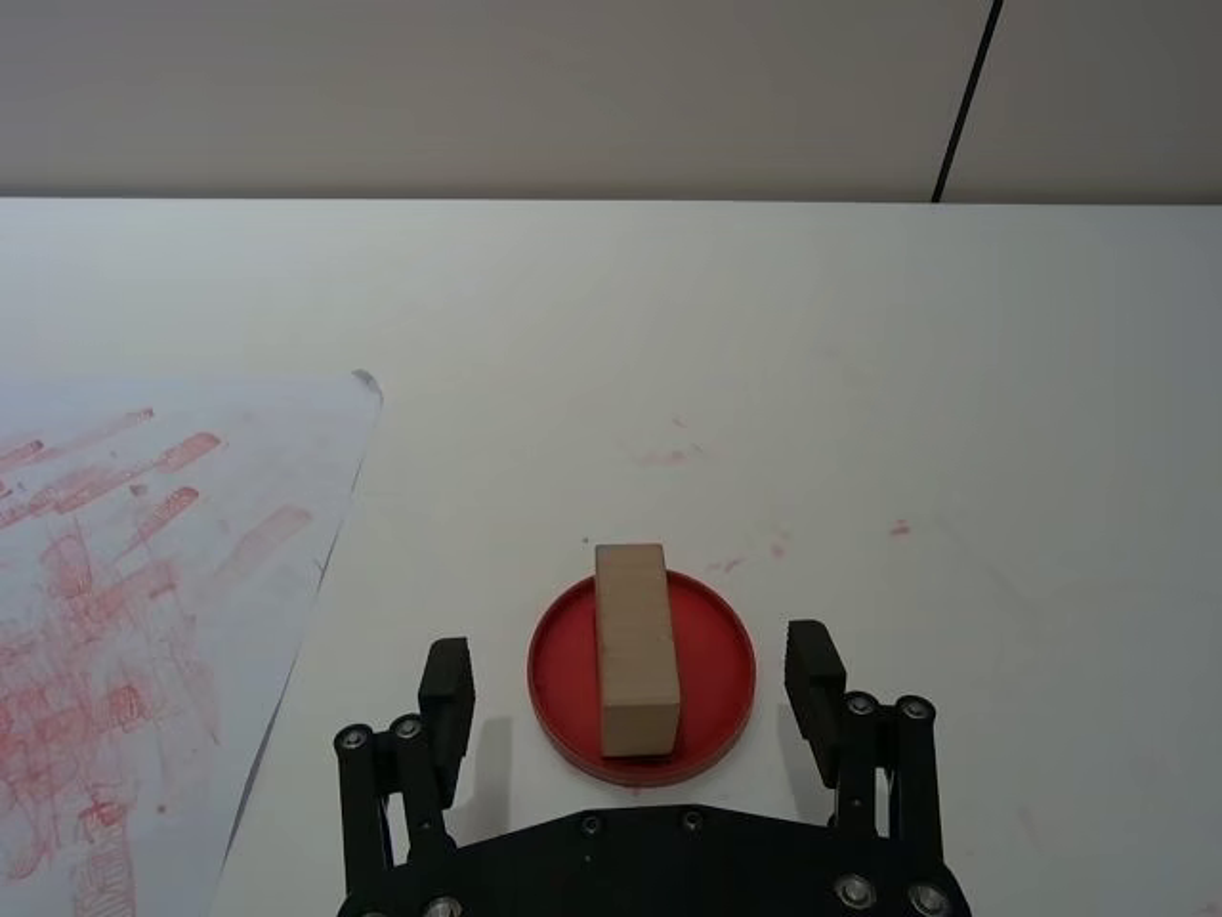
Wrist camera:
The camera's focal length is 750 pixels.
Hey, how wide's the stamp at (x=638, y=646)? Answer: The stamp at (x=638, y=646): about 1.9 cm.
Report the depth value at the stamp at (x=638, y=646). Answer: Around 18.6 cm.
